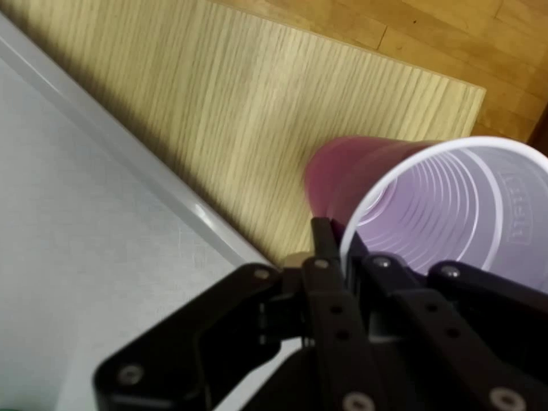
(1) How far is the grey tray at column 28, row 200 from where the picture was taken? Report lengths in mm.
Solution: 239 millimeters
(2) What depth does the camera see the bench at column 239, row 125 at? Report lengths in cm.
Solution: 25.5 centimeters
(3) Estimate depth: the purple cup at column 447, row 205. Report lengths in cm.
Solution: 21.4 centimeters
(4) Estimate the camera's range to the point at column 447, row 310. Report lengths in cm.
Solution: 10.1 centimeters
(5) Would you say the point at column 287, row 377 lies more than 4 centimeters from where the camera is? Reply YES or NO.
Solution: YES
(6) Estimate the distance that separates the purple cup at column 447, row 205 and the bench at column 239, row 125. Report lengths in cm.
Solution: 12.5 centimeters
